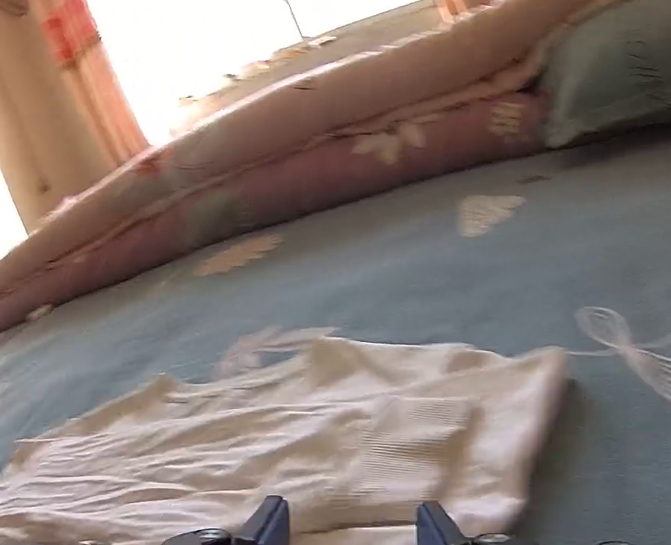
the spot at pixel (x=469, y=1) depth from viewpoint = 2.026 m
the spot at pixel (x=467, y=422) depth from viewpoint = 0.247 m
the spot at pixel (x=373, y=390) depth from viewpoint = 0.320 m
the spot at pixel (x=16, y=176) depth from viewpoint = 2.377 m
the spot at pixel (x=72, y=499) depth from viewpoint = 0.329 m
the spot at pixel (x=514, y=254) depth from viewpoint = 0.442 m
